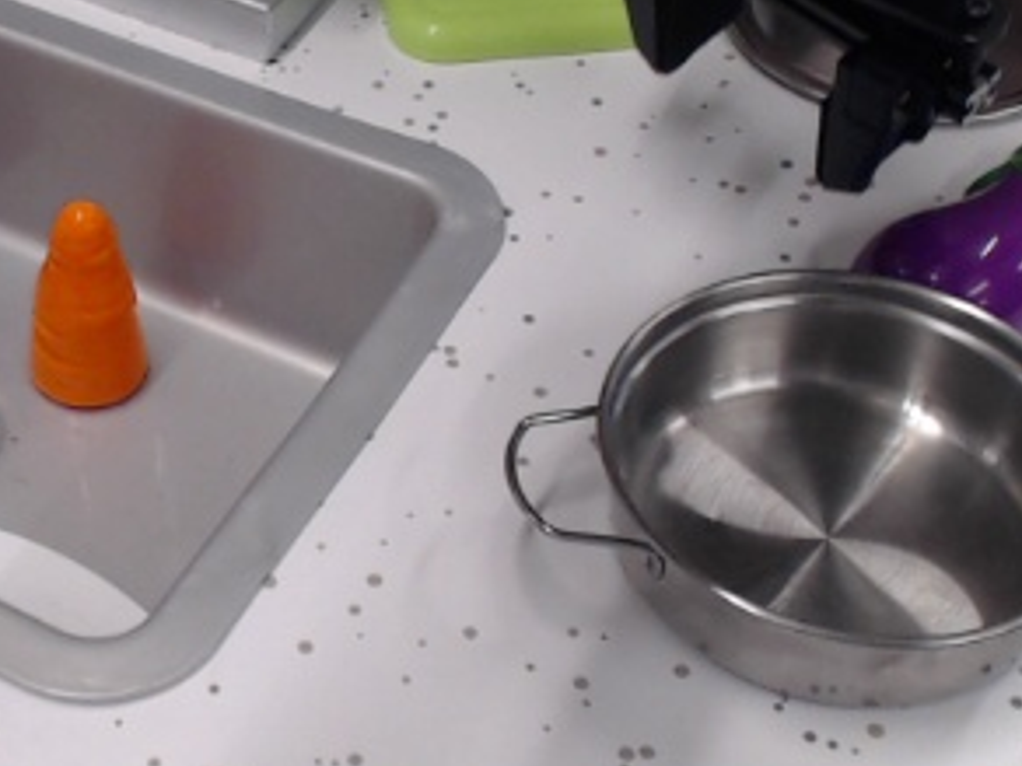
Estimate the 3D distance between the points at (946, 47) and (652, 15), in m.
0.076
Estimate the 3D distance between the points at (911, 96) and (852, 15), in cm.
2.2
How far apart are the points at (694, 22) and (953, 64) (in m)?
0.083
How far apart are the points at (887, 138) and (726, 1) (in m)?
0.072
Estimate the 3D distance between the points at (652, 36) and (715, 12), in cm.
1.9
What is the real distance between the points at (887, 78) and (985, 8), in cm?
2.4
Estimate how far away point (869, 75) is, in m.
0.446
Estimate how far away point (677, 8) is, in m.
0.502
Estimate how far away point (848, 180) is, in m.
0.481
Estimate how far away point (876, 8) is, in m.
0.457
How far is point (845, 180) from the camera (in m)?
0.482
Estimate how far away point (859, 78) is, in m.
0.450
